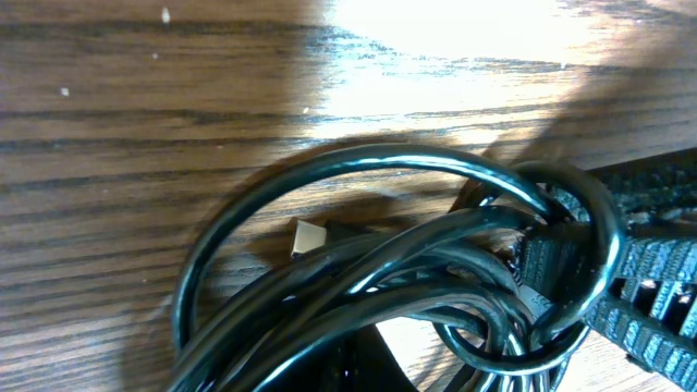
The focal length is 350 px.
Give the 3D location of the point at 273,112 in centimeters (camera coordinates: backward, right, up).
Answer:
(-6.5, -1.4, 1.5)

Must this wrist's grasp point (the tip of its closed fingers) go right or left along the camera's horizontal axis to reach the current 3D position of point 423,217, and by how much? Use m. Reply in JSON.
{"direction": "right", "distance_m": 0.019}

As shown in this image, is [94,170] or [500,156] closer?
[94,170]

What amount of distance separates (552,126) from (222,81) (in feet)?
0.249

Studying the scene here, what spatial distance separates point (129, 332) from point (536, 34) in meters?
0.110

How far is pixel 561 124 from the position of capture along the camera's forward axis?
0.086 metres

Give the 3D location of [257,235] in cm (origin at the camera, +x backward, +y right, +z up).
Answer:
(-7.7, -2.0, -0.9)

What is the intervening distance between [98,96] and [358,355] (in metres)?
0.062

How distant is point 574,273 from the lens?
0.244 ft

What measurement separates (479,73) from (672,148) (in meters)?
0.075

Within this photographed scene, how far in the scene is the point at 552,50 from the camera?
0.076 metres

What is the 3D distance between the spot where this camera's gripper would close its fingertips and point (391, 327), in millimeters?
16

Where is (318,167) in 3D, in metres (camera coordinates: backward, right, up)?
(-0.071, -0.006, 0.006)

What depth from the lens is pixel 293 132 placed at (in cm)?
6.8

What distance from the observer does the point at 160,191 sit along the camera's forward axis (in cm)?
6.6

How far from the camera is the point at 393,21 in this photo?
0.063 metres

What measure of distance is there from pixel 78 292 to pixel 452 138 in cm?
8.5

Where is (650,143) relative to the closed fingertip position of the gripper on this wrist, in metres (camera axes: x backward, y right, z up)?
(-0.004, 0.086, 0.049)

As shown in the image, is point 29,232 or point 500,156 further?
point 500,156

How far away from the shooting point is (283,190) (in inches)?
2.82

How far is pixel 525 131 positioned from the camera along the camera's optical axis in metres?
0.084

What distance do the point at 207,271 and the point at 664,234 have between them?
90 mm

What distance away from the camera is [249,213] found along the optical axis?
72 mm
